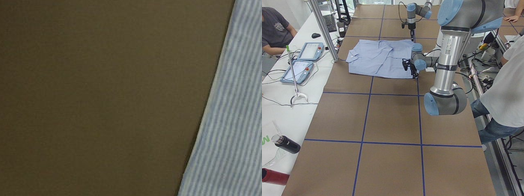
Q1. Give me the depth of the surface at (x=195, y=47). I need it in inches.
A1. approximately 6.2 inches

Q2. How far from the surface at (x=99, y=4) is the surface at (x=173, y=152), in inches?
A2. approximately 2.9 inches

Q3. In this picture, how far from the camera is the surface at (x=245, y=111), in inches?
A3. approximately 6.2 inches

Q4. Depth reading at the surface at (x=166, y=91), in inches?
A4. approximately 6.2 inches

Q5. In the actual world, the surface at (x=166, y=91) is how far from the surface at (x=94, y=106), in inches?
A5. approximately 1.3 inches

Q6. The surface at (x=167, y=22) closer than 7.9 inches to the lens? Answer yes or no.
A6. yes

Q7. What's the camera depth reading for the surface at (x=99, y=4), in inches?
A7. approximately 6.2 inches

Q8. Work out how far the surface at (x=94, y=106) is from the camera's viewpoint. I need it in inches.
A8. approximately 6.3 inches

